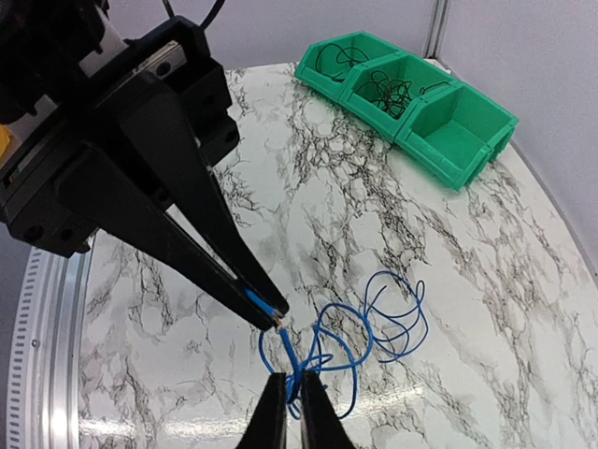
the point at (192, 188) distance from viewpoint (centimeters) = 9
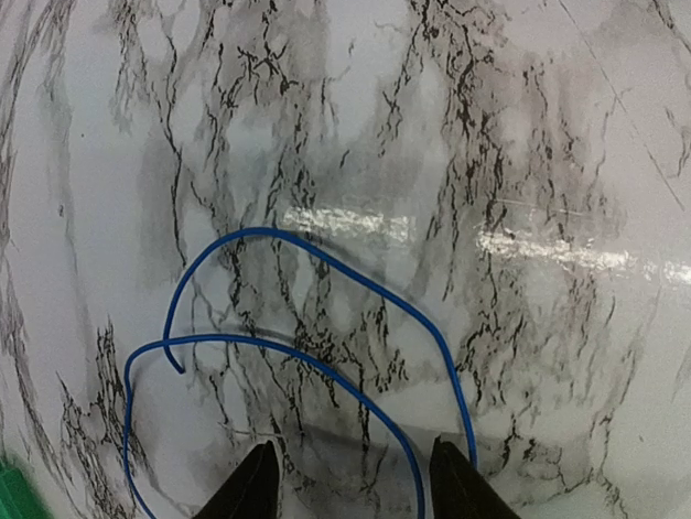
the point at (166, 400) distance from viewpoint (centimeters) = 12
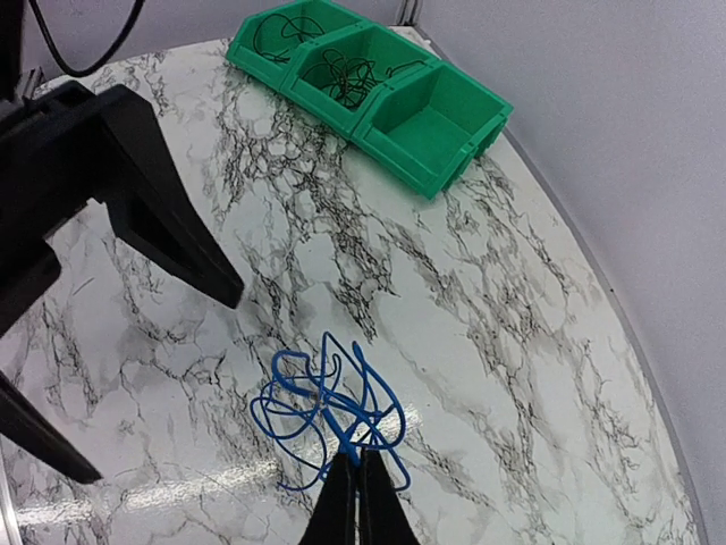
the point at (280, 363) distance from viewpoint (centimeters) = 33
